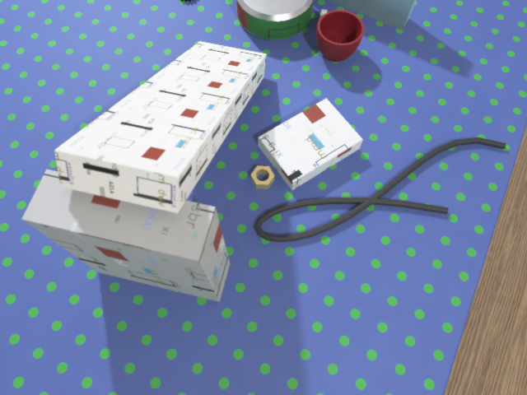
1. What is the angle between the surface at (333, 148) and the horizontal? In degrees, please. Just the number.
0
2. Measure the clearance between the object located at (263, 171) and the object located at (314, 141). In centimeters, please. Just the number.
0.7
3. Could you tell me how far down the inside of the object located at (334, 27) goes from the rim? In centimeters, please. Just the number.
2.9
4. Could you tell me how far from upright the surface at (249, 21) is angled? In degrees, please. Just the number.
0
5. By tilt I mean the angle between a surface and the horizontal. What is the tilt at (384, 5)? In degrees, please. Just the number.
90
